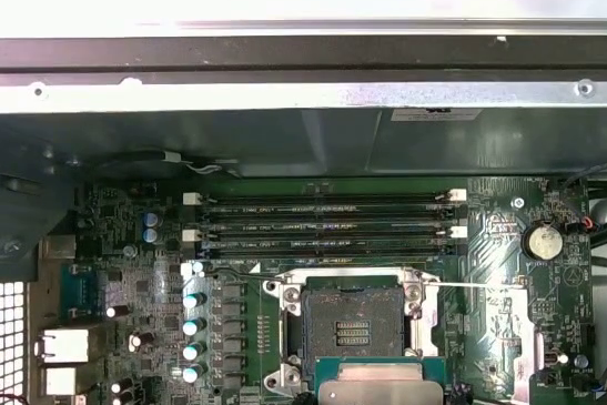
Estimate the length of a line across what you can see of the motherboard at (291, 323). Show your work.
Real size ≈ 28.9 cm
Opposite edges: (72, 337), (591, 305)
Apparent size = √((591 - 72)² + (337 - 305)²) = 520 px
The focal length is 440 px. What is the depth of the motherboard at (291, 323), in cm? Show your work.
Distance = focal length × real size / apparent size = 440 × 28.9 / 520 = 24.5 cm
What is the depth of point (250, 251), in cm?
25.7
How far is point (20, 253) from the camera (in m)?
0.198
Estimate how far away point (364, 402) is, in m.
0.148
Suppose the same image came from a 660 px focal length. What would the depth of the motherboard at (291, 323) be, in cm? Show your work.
Distance = focal length × real size / apparent size = 660 × 28.9 / 520 = 36.7 cm
